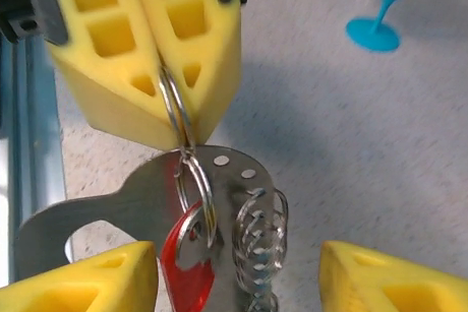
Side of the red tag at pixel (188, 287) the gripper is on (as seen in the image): right
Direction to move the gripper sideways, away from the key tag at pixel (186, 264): right.
